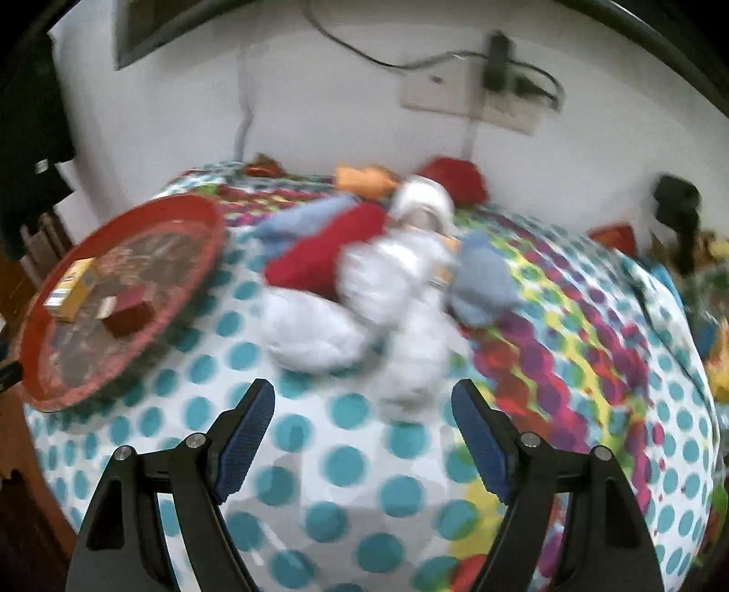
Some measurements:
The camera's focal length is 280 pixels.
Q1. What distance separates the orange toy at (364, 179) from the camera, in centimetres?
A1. 30.0 centimetres

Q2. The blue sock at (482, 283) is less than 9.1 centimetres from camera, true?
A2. No

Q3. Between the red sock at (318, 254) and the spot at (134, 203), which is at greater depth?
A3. The spot at (134, 203)

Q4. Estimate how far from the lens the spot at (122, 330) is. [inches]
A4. 7.3 inches

